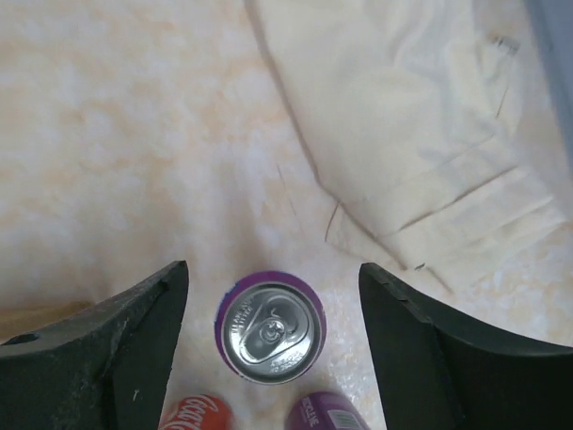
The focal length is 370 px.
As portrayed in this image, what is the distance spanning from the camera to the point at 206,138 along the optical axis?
1.077 ft

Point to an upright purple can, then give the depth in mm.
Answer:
(272, 331), 196 mm

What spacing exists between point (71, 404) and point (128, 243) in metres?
0.261

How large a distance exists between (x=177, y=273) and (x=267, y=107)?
23.7 centimetres

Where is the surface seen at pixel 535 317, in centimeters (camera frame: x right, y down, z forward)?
(22.4, 9.2, 32.8)

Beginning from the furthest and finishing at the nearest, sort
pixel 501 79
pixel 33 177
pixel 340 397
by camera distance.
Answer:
pixel 501 79
pixel 33 177
pixel 340 397

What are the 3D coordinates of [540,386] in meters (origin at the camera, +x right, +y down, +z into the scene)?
(0.034, 0.023, 0.049)

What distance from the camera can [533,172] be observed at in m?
0.314

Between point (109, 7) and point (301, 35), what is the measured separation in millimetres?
184

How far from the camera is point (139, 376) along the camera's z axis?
99mm

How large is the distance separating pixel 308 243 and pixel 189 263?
0.103 meters

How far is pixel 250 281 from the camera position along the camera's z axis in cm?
20.8

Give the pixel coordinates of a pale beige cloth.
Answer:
(425, 133)

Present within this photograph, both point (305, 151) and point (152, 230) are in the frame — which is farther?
point (305, 151)

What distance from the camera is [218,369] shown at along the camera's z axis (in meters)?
0.300

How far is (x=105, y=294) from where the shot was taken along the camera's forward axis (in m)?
0.302

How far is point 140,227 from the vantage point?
1.025 ft

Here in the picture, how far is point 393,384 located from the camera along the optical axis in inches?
4.24

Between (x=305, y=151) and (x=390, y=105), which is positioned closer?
(x=390, y=105)
